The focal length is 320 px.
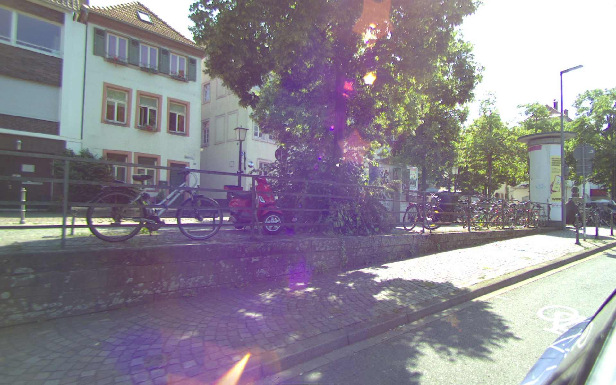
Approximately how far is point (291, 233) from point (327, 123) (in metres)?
3.00

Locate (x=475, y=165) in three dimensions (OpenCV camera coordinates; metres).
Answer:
(12.94, -1.71, 24.01)

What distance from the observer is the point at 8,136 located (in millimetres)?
13623

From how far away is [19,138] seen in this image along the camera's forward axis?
13.8 m

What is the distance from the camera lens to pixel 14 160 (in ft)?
46.4

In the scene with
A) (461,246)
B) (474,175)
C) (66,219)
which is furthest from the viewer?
(474,175)

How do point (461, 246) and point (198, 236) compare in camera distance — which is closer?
point (198, 236)

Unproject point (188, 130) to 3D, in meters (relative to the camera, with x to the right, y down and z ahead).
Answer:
(-6.78, -3.32, 18.74)

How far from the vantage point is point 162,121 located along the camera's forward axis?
17742mm

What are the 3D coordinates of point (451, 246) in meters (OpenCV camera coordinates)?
(3.88, 1.46, 8.36)

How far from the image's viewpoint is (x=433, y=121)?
17.9 m

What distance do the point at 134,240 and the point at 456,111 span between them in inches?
713

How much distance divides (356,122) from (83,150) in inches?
528

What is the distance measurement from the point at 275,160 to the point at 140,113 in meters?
16.9

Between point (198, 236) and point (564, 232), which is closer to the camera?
point (198, 236)

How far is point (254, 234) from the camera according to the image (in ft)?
19.7

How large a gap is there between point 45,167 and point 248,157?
36.6 feet

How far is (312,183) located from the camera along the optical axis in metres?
6.98

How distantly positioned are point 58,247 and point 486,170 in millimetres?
29291

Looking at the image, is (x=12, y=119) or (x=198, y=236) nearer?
(x=198, y=236)

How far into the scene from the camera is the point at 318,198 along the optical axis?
7.05 m

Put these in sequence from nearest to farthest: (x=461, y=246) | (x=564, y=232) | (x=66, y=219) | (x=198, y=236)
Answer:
(x=66, y=219)
(x=198, y=236)
(x=461, y=246)
(x=564, y=232)

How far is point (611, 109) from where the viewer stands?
63.7 ft
